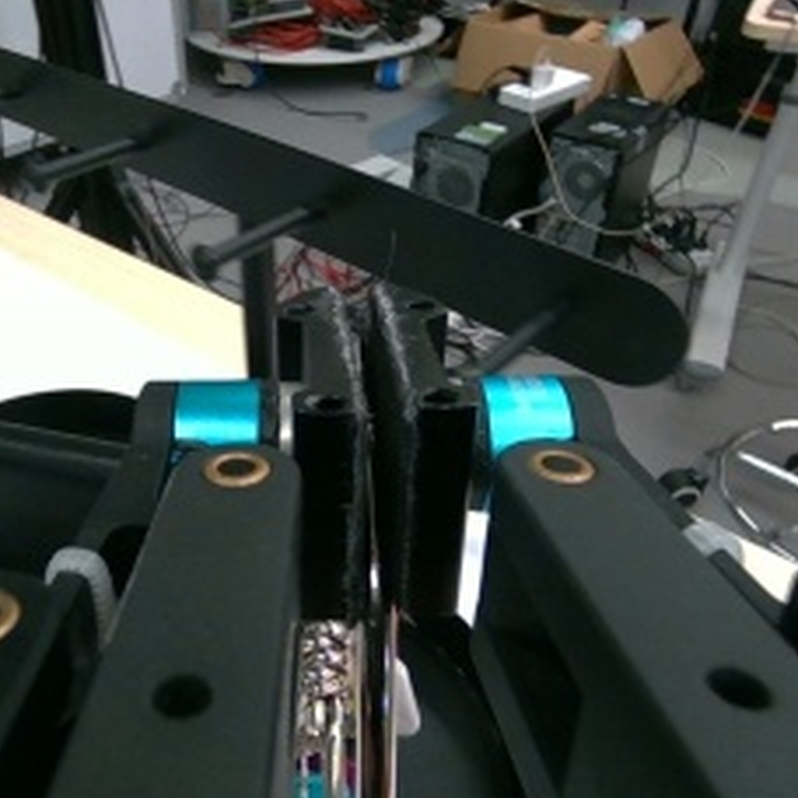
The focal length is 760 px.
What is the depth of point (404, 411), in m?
0.09
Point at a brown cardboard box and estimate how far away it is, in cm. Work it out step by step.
Location: (533, 26)
Opposite edges: (465, 39), (701, 66)
Size in the image = sqrt((701 - 465)**2 + (66 - 39)**2) = 238 px
Real size ~ 71.2 cm
Distance = focal length * real size / size in the image = 760 * 71.2 / 238 = 227.4 cm
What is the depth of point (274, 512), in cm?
6.9
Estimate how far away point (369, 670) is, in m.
0.10
